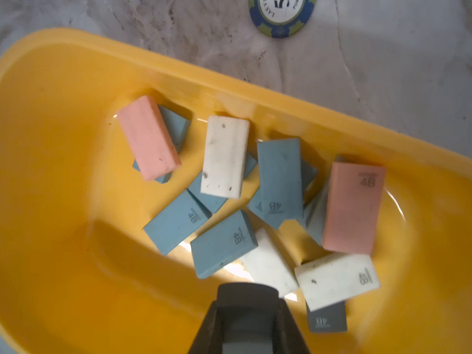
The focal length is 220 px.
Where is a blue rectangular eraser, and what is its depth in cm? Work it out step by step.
Location: (223, 243)
Edges: (193, 262), (251, 226)
Span in the image = sqrt((251 - 193)**2 + (262 - 226)**2) = 68 px
Real span ~ 4.6 cm
Depth = focal length * real span / span in the image = 220 * 4.6 / 68 = 14.9 cm
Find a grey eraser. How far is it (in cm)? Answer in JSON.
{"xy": [246, 345], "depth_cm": 9.0}
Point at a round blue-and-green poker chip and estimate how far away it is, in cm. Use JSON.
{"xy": [282, 11], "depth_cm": 13.4}
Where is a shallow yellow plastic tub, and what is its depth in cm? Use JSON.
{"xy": [38, 124], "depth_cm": 12.0}
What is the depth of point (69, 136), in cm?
13.8
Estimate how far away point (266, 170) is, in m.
0.13
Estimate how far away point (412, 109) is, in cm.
13.3
